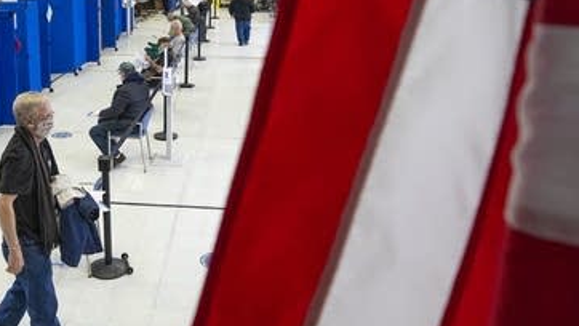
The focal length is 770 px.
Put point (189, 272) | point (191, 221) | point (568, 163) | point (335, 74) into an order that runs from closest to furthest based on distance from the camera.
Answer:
point (568, 163)
point (335, 74)
point (189, 272)
point (191, 221)

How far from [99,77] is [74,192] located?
1017 centimetres

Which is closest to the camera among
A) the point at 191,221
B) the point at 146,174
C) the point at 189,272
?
the point at 189,272

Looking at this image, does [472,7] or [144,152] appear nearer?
[472,7]

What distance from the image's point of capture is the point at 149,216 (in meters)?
7.19

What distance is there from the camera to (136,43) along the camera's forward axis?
19604mm

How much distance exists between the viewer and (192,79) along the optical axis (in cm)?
1457

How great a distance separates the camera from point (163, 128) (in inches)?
413

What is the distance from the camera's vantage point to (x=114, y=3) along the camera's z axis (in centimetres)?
1864

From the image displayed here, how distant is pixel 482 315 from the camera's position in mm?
1054

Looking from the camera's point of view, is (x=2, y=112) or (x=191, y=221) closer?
(x=191, y=221)

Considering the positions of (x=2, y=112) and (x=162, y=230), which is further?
(x=2, y=112)

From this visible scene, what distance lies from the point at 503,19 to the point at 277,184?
322 mm

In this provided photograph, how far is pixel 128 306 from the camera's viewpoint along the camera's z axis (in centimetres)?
539

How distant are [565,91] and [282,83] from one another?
354 mm

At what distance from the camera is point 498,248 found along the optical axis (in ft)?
3.34

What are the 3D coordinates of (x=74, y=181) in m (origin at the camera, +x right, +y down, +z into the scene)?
(-2.26, 0.19, 8.00)

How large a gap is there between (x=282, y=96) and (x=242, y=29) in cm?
1871

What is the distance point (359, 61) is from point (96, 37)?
1582 cm

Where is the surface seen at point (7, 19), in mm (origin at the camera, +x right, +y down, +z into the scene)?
(-3711, -1881, 10043)

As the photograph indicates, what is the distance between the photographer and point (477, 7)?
0.90m

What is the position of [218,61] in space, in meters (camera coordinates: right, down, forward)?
(-1.56, -2.22, 16.82)

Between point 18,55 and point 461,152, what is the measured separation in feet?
34.4
